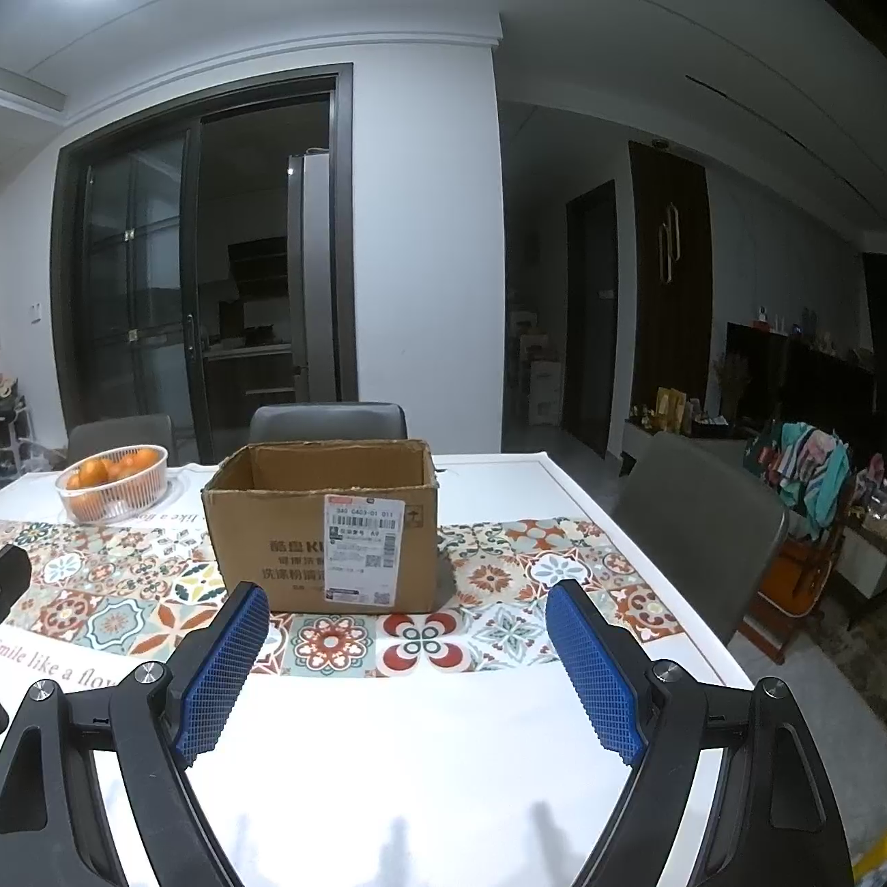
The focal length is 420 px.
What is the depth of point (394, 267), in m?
1.481
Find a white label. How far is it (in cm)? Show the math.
Pixel: (364, 531)
Edge pixels: (325, 548), (399, 554)
Apparent size = sqrt((399 - 325)**2 + (554 - 548)**2) = 74 px
Actual size ~ 7.3 cm
Distance from the camera = focal length * actual size / apparent size = 420 * 7.3 / 74 = 41.4 cm
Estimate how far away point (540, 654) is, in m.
0.370
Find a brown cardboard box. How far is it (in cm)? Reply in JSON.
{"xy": [265, 497], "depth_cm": 37.9}
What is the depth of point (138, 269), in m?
1.515
